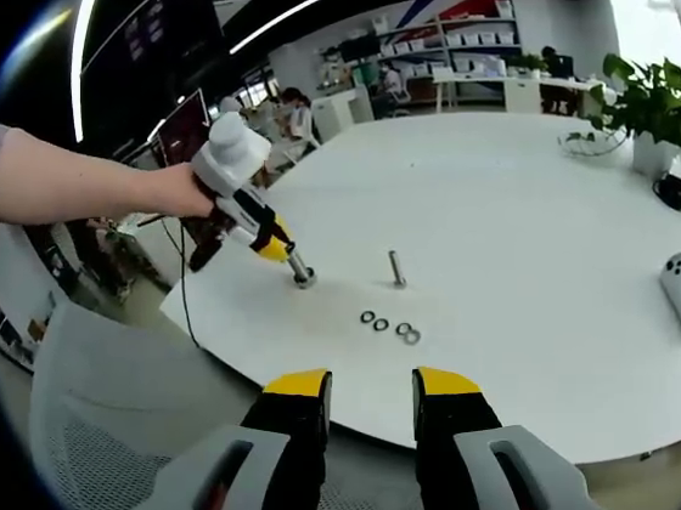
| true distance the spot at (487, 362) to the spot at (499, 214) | 0.272 m |
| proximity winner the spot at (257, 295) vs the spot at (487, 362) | the spot at (487, 362) |
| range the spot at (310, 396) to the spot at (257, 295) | 0.377 m |
